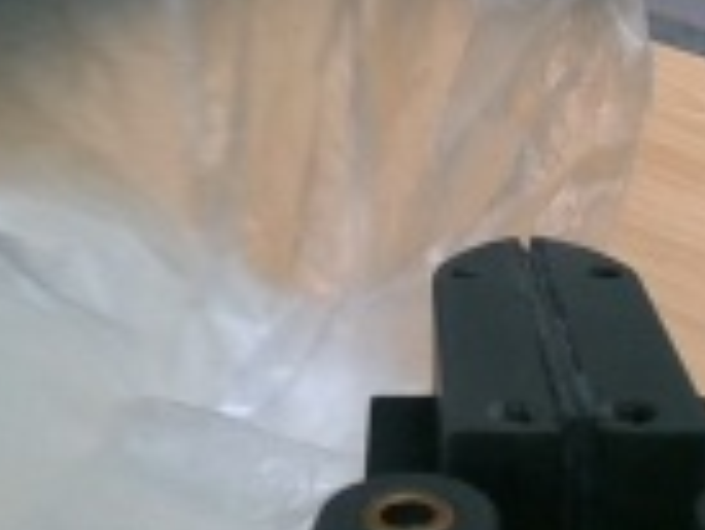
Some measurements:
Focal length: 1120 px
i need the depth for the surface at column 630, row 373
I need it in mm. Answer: 85 mm
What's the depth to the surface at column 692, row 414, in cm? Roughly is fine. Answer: 8 cm
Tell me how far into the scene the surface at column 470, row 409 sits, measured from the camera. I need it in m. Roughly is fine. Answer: 0.08 m
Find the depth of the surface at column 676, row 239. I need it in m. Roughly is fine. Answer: 0.41 m
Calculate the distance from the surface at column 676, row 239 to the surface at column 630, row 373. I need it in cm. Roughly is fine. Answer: 34 cm
